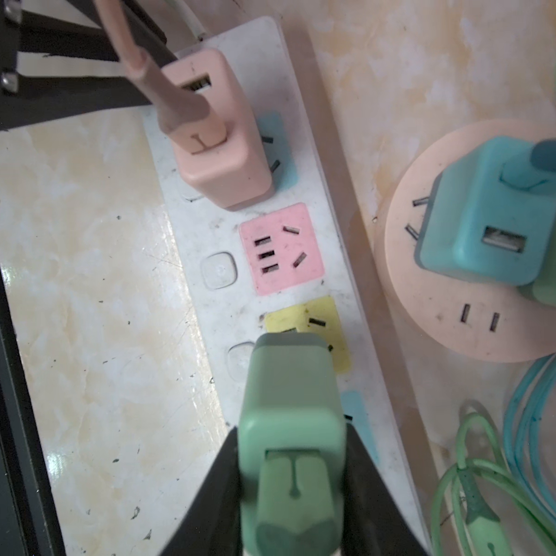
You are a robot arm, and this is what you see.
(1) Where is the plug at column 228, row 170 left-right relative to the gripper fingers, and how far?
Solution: left 1.9 centimetres
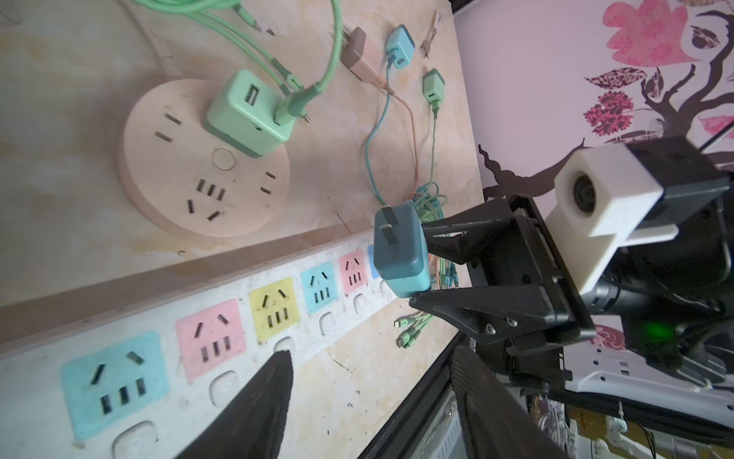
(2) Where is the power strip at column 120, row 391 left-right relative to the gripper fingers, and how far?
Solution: left 12.2 centimetres
